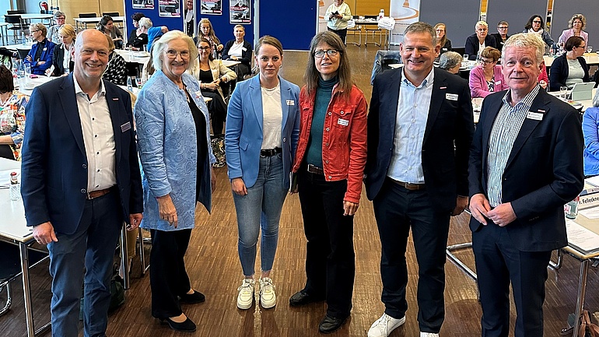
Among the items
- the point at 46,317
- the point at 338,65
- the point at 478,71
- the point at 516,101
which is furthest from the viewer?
the point at 478,71

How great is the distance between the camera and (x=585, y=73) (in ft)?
25.2

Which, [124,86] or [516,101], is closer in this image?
[516,101]

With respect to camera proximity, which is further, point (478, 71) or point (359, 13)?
point (359, 13)

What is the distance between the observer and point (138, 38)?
34.2 ft

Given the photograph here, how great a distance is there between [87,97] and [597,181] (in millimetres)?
3155

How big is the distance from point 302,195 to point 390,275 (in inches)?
26.2

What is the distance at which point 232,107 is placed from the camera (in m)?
3.11

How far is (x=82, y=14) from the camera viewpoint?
18484mm

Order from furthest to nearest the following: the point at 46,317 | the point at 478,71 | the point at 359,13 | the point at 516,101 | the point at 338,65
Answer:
1. the point at 359,13
2. the point at 478,71
3. the point at 46,317
4. the point at 338,65
5. the point at 516,101

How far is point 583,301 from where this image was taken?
122 inches

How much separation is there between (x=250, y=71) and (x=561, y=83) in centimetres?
472

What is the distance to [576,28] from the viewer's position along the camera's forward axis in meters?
10.2

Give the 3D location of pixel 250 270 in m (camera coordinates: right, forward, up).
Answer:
(-0.31, 3.49, -0.64)

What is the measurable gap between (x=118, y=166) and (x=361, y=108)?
125 cm

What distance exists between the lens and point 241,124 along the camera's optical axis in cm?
312

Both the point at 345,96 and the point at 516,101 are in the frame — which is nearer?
the point at 516,101

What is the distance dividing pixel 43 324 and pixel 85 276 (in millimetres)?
749

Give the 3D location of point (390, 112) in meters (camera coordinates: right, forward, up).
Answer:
(0.46, 2.80, 0.28)

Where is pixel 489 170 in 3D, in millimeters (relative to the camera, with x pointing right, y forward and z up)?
(865, 2523, -11)

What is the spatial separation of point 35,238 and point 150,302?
3.93 feet

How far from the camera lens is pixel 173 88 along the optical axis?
9.42 ft

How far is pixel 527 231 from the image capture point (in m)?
2.38
